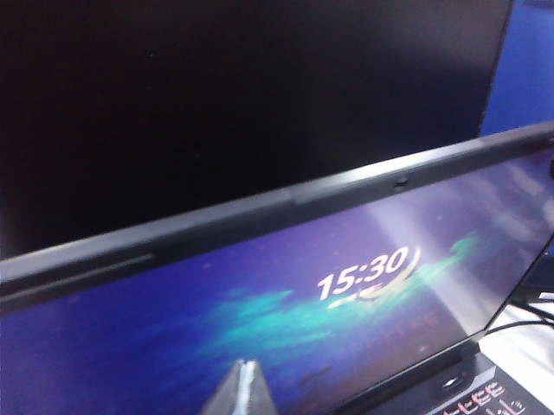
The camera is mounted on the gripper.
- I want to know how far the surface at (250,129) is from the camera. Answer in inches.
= 12.1
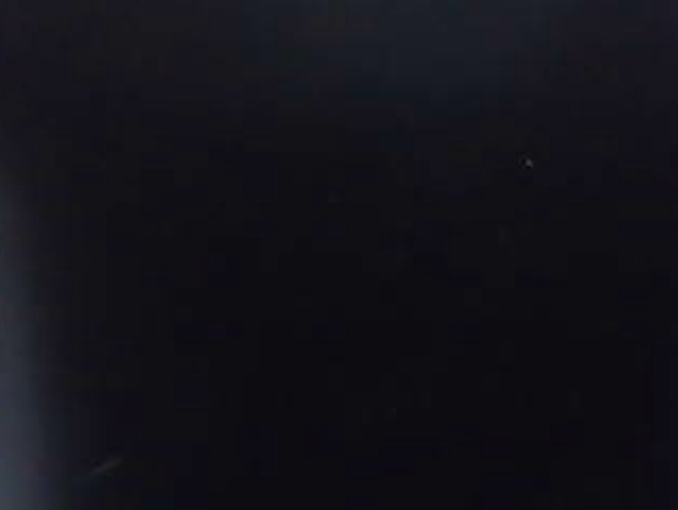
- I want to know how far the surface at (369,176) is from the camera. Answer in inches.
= 9.5
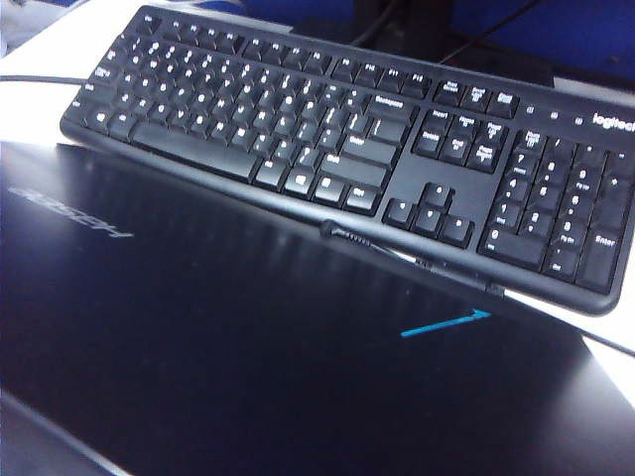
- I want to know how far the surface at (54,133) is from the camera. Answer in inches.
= 15.7
